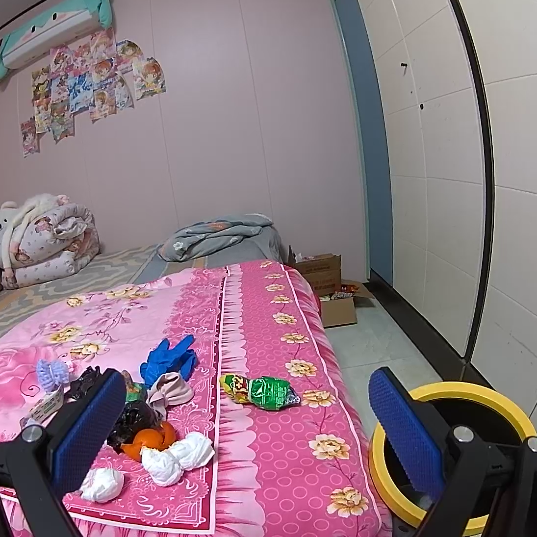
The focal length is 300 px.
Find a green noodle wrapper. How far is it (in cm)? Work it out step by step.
Location: (270, 393)
Edges: (223, 390), (298, 396)
Apparent size = √((298 − 223)² + (396 − 390)²) = 75 px
Actual size ≈ 10.3 cm
Distance from the camera = focal length × actual size / apparent size = 300 × 10.3 / 75 = 41.2 cm
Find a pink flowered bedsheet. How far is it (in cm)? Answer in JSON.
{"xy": [284, 515], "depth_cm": 23.0}
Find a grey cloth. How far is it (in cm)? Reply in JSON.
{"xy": [202, 238], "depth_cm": 142.0}
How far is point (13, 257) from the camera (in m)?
1.347
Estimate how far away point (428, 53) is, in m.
0.706
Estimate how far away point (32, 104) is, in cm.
153.0
